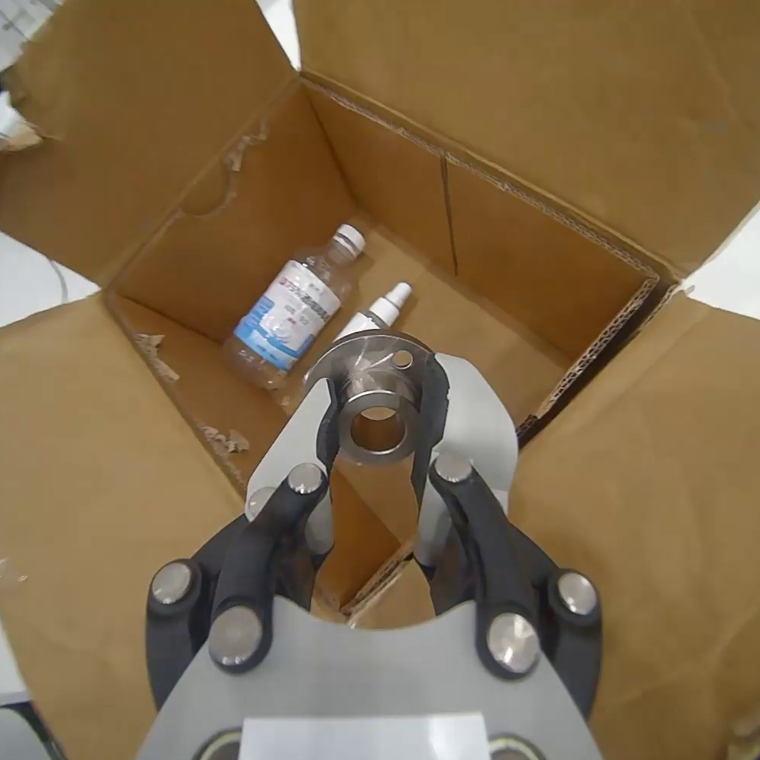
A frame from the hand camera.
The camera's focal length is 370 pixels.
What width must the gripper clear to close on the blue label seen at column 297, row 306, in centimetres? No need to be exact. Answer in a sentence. Measured across, the blue label seen at column 297, row 306 comes to 6 cm.
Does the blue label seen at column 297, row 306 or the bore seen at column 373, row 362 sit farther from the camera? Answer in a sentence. Out of the blue label seen at column 297, row 306 and the bore seen at column 373, row 362, the one further from the camera is the blue label.
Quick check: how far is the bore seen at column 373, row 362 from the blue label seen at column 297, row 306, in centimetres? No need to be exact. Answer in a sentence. The estimated distance from the blue label seen at column 297, row 306 to the bore seen at column 373, row 362 is 24 cm.
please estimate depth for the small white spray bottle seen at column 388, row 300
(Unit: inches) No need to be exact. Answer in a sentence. From the lens, the small white spray bottle seen at column 388, row 300 is about 14 in away.
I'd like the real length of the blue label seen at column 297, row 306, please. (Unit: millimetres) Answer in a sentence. The estimate for the length of the blue label seen at column 297, row 306 is 90 mm.
